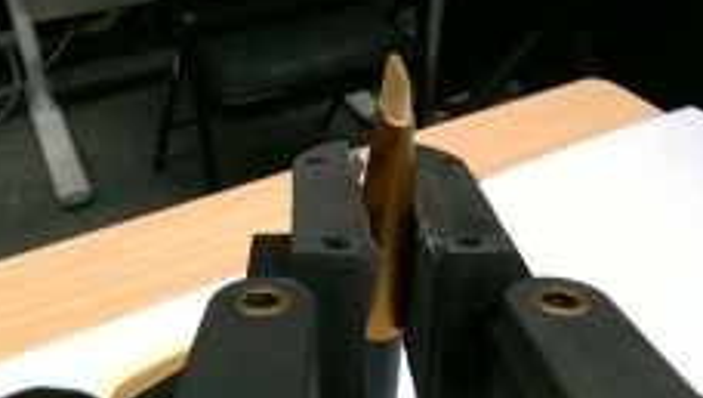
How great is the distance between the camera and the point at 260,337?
67mm

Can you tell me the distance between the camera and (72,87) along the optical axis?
5.873 feet

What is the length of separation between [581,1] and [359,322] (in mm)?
1528

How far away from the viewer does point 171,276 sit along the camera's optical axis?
44.0 centimetres

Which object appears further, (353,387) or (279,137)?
(279,137)

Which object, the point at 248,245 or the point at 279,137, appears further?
the point at 279,137

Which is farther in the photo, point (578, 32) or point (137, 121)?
point (137, 121)

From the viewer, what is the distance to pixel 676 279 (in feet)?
1.433

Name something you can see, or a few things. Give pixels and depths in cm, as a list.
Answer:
- slim pen [390, 195]: 9.7 cm

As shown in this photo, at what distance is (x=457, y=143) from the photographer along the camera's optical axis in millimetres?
578

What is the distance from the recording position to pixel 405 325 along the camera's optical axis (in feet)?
0.334

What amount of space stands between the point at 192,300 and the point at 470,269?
33.9cm

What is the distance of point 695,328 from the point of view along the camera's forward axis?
1.331 feet

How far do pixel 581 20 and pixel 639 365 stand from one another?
1551 mm

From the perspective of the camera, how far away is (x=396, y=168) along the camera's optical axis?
0.096 meters

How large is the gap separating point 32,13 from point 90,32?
1.743ft

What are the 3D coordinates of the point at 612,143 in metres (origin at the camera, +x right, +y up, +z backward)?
(0.212, 0.045, -0.550)

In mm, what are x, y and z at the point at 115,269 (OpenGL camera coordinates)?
(-157, -47, -440)
